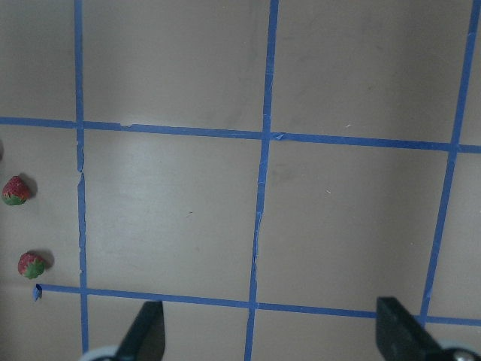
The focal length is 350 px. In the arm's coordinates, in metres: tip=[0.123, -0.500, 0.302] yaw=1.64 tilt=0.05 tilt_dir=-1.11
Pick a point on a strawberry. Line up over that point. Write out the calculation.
Strawberry: pixel (16, 192)
Spot straight below the gripper: (263, 196)
Gap right in the image ≈ -0.324 m
Gap up in the image ≈ 0.013 m
Image right, in the arm's axes = (cos(yaw), sin(yaw)) = (cos(1.64), sin(1.64)) = (-0.069, 0.998)
Image up, in the arm's axes = (-sin(yaw), cos(yaw)) = (-0.998, -0.069)
Move = gap right × image right + gap up × image up = -0.324 × (-0.069, 0.998) + 0.013 × (-0.998, -0.069) = (0.009, -0.324) m
New position = tip + move = (0.123, -0.500) + (0.009, -0.324) = (0.132, -0.824) m
Length of the move = √(0.009² + (-0.324)²) = 0.324 m
Lined up to begin with (within 0.02 m)? 0.324 ≥ 0.02, so no
